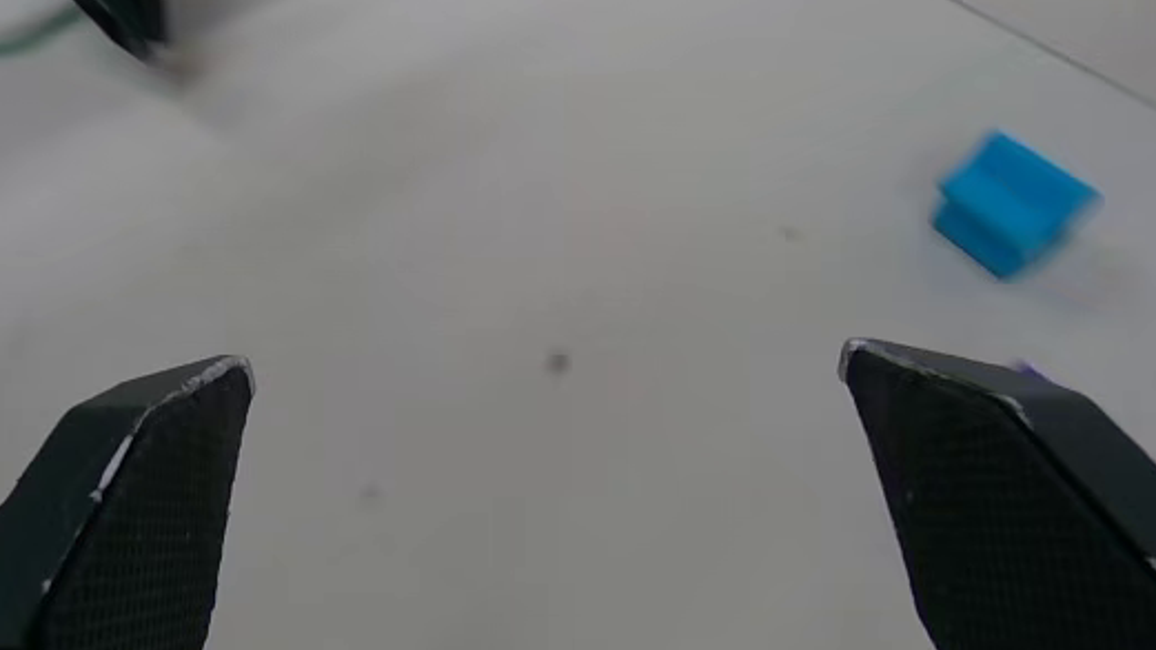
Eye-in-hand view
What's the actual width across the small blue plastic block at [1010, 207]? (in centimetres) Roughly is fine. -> approx. 4 cm
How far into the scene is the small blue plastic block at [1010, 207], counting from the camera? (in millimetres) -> approx. 260 mm
